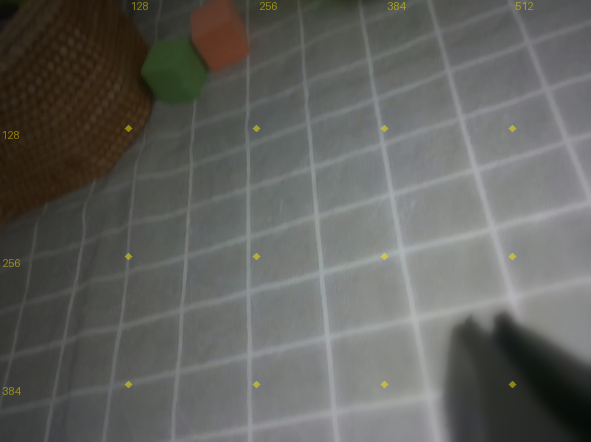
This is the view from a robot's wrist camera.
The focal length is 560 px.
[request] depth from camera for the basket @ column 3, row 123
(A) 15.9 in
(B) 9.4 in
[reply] (A) 15.9 in
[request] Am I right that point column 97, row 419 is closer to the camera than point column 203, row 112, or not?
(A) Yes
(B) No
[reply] (A) Yes
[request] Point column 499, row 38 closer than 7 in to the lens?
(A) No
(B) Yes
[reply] (A) No
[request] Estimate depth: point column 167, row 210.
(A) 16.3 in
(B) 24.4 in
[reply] (A) 16.3 in
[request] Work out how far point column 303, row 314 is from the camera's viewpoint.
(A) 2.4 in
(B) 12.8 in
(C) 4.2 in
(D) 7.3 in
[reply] (B) 12.8 in
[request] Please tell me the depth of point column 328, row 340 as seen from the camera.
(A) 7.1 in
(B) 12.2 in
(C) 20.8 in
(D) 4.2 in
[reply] (B) 12.2 in
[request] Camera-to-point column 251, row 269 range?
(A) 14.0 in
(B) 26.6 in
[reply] (A) 14.0 in
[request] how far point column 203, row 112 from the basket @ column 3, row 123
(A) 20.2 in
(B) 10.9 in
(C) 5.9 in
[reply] (C) 5.9 in
